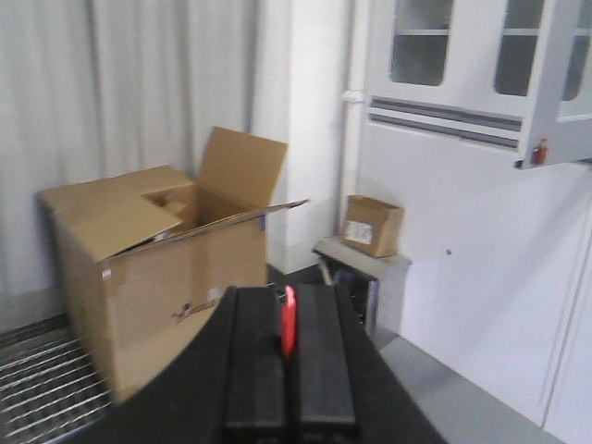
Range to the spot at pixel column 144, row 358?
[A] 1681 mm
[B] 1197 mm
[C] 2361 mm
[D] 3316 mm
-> B
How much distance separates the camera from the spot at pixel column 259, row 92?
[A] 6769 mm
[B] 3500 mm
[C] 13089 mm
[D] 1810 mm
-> D
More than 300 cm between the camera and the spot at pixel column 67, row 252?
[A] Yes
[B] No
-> B
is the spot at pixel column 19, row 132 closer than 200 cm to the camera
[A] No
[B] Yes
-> B
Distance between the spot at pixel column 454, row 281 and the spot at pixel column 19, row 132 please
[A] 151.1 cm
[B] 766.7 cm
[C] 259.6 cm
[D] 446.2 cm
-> A
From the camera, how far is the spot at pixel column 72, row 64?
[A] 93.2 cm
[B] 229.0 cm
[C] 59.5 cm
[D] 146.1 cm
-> D
